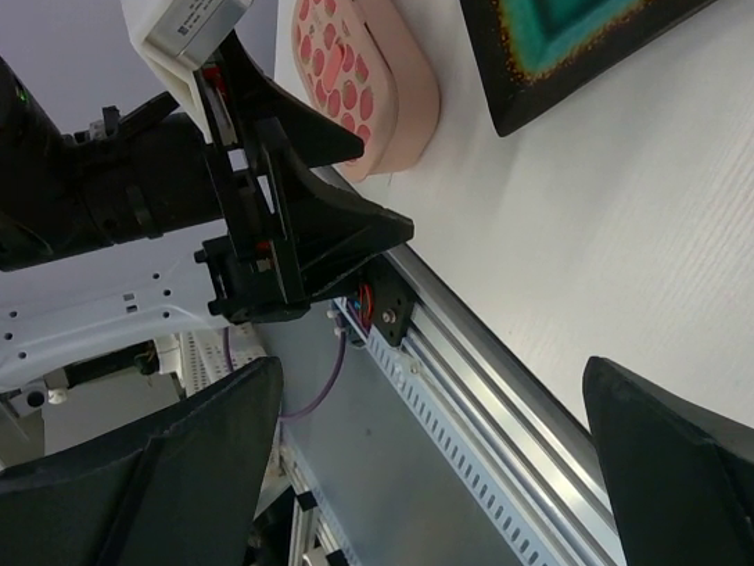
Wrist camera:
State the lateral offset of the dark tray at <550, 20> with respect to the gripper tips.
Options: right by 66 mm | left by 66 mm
right by 66 mm
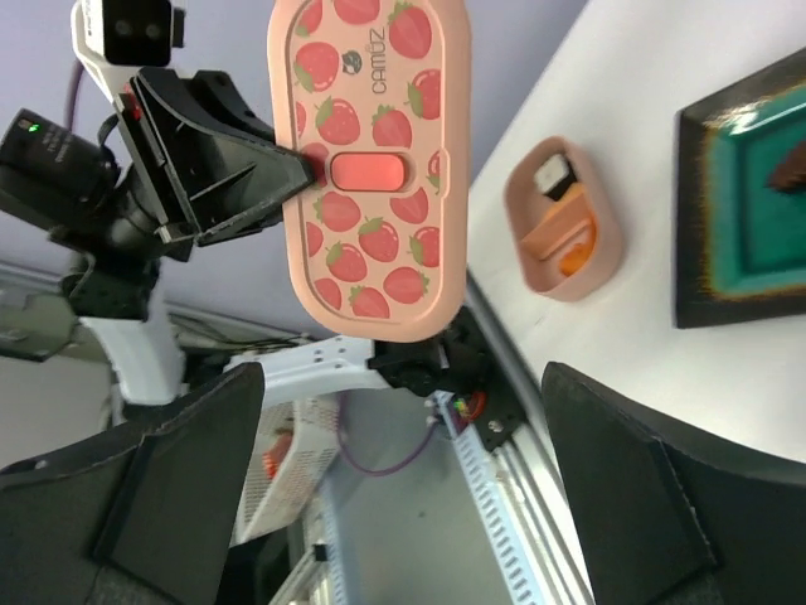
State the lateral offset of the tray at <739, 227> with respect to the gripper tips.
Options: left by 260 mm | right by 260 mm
right by 260 mm
